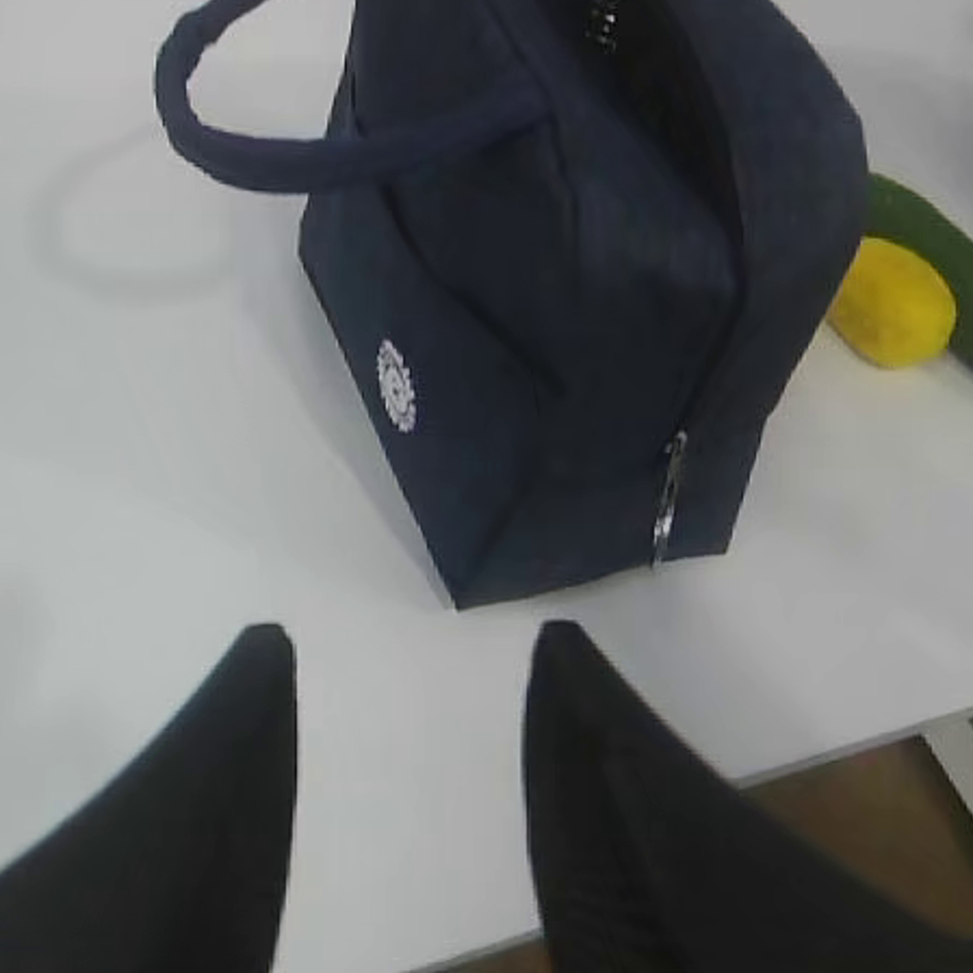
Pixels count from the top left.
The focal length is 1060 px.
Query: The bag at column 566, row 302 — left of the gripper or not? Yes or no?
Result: No.
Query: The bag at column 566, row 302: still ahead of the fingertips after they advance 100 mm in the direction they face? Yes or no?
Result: Yes.
